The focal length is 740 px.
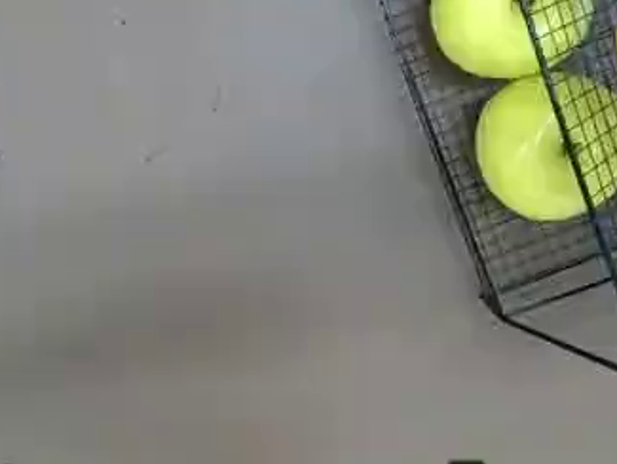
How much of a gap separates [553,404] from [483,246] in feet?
0.510

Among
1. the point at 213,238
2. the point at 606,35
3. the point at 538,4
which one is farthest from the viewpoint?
the point at 213,238

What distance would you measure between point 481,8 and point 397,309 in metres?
0.257

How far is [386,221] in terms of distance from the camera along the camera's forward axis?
614mm

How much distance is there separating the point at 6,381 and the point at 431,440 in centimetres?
37.5

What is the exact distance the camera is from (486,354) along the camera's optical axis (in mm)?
637

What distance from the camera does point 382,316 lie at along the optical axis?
0.629 m

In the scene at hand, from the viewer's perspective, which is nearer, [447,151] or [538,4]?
[538,4]

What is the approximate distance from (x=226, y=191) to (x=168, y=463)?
248 mm

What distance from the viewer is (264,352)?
63.3cm

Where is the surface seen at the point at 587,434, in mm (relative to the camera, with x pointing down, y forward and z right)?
(176, 652, 242)

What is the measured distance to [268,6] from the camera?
0.582m

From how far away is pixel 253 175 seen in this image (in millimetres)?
606

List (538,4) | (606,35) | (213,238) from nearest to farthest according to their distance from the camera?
1. (538,4)
2. (606,35)
3. (213,238)

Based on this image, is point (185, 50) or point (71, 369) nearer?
point (185, 50)

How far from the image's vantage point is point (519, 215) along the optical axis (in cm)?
60.8

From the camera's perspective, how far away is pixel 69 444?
64.5 cm

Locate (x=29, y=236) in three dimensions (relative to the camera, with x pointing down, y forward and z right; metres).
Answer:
(0.004, 0.612, -0.236)

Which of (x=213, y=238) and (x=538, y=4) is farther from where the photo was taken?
(x=213, y=238)

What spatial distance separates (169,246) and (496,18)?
0.313m

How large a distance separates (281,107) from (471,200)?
0.173 m

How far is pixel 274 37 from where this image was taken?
58.6 cm

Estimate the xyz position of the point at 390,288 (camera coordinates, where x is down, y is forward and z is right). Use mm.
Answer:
(47, 625, 68)
